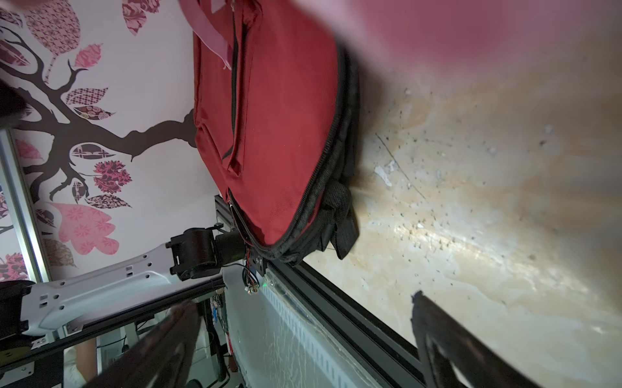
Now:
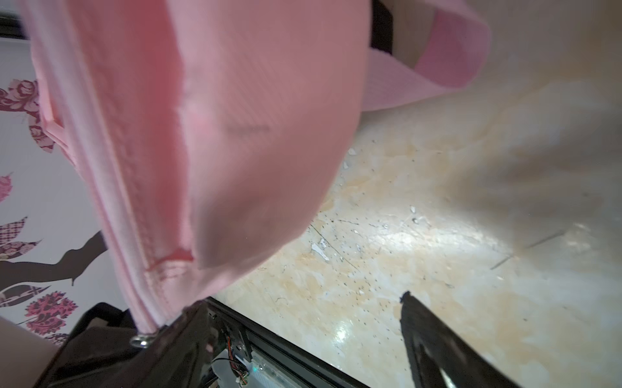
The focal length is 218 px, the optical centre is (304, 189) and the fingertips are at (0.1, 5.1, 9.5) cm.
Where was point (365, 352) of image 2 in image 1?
[397, 289]
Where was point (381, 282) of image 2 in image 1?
[453, 217]
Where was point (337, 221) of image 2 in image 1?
[422, 141]
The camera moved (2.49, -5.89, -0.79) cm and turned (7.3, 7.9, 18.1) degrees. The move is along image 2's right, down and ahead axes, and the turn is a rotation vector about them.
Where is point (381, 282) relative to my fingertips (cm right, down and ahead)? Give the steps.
In image 1: (453, 217)
Lens distortion: small
With the camera's turn undone = (453, 217) rotated by (-7.3, -7.9, -18.1) degrees = (419, 202)
Shift in y = 202 − 282 = -80 px
Pixels from centre = 202 − 189 = 13 px
Depth = (focal length × move down − pixels from centre × move ahead) ÷ shift = (218 × (-5.89) − 13 × (-0.79)) ÷ (-80) = (-1284.02 − (-10.27)) ÷ (-80) = -1273.75 ÷ (-80) = 15.9 cm
Right of the camera ≈ 5.6 cm
Down from the camera ≈ 6.4 cm
Offset = (right, down, depth) − fingertips = (5.6, 6.4, 15.9) − (0.1, 5.1, 9.5) = (5.5, 1.3, 6.4) cm
Would closing now pinch that exact spot? no
